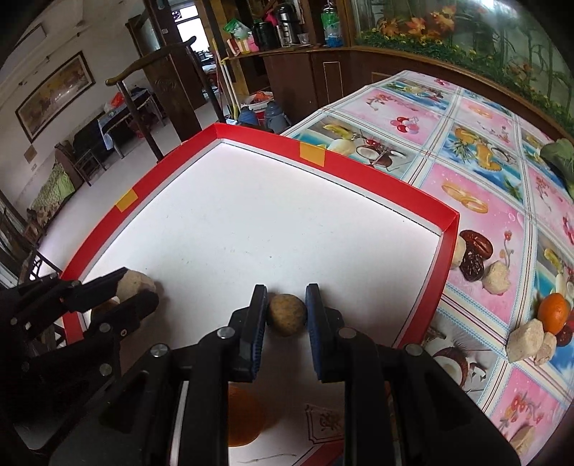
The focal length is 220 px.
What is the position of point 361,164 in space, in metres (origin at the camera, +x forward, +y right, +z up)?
(0.148, 0.056, 0.052)

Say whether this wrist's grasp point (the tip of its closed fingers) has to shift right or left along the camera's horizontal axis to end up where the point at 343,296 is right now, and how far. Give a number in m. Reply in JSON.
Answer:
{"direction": "right", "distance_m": 0.034}

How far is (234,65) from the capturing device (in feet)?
4.88

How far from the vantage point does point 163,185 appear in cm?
21.1

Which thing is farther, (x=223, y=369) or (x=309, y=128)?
(x=309, y=128)

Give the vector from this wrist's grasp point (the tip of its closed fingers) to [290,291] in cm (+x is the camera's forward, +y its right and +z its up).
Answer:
(0.2, 0.2, 0.3)

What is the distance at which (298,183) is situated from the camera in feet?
0.59

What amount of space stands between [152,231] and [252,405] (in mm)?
169

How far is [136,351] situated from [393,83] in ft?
1.75

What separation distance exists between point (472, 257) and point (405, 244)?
0.05 meters

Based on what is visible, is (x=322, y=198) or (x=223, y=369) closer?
(x=223, y=369)

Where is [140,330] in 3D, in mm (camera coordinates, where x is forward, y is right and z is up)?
(128, -107, -70)

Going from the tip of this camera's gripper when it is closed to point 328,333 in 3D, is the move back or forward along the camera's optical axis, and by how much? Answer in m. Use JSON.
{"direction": "back", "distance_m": 0.051}

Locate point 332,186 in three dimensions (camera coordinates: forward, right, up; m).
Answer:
(0.174, 0.039, 0.040)

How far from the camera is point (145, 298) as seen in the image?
118 mm

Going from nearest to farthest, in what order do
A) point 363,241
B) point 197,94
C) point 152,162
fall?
point 363,241
point 152,162
point 197,94

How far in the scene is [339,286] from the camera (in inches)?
5.05

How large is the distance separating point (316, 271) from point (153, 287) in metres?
0.12

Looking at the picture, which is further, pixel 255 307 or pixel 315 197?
pixel 315 197

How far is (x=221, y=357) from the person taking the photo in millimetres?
65

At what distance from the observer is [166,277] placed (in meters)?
0.15

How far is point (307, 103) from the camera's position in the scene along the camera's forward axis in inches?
50.31

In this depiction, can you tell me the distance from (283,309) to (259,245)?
5.9 cm

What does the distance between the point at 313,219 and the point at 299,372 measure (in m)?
0.10

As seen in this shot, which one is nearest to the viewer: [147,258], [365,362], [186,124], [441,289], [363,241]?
[365,362]

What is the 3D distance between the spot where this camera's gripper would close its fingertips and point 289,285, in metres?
0.008

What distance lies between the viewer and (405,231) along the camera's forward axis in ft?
0.46
